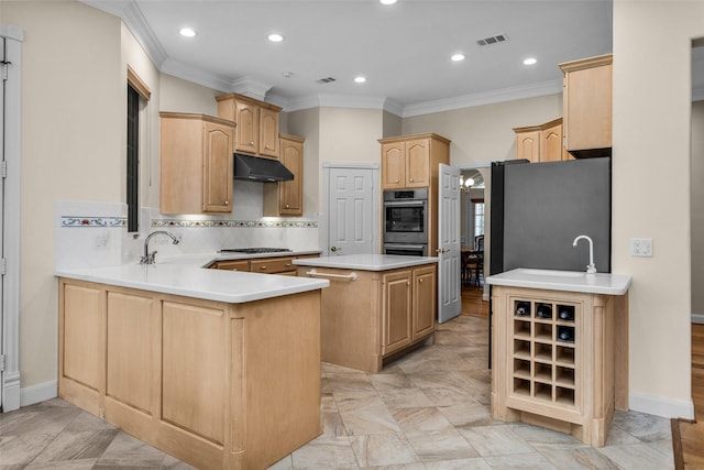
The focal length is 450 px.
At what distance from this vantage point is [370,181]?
19.5ft

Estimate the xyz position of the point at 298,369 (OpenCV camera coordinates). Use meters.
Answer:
(-0.27, 0.67, 2.23)

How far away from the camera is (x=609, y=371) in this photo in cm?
254

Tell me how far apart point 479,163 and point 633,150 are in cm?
309

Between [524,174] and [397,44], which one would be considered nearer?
[524,174]

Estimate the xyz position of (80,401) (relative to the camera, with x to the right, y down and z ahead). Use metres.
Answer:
(-1.68, 1.03, 2.76)

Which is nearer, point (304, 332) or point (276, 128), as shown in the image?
point (304, 332)

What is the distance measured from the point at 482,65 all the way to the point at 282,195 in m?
2.76

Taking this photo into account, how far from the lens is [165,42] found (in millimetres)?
4117

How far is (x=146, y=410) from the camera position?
7.61ft

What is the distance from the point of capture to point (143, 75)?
3977 mm

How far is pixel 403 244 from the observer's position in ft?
18.9

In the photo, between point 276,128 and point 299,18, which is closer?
point 299,18

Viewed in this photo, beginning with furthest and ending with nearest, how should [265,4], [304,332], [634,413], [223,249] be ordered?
1. [223,249]
2. [265,4]
3. [634,413]
4. [304,332]

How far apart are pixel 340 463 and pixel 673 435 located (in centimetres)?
183

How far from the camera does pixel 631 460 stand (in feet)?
7.11

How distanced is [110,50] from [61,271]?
160cm

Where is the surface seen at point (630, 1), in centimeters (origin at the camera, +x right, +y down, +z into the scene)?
(173, -144, 276)

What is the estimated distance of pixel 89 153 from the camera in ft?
10.1

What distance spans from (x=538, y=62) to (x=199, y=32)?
133 inches

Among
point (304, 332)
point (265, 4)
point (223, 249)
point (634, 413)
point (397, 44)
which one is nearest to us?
point (304, 332)

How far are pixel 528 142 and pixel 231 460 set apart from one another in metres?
4.58

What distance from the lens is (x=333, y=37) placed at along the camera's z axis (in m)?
4.11
